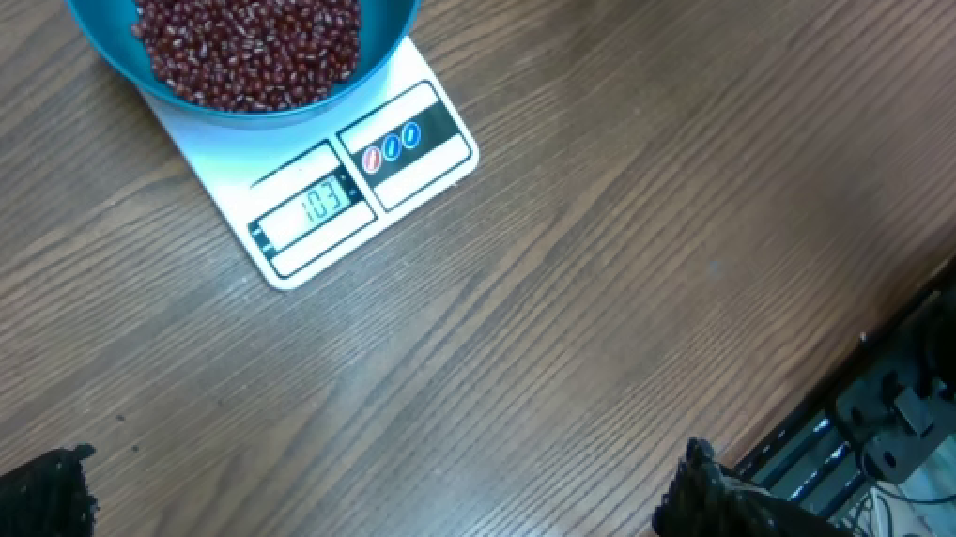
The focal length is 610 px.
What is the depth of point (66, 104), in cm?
35.7
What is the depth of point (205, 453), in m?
0.346
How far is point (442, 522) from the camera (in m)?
0.364
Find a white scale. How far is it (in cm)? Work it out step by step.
Location: (314, 183)
Endpoints: (213, 197), (422, 58)
Apparent size = sqrt((422 - 213)^2 + (197 - 58)^2) = 251 px
True size: about 15.2 cm
Depth = focal length * true size / apparent size = 610 * 15.2 / 251 = 36.9 cm
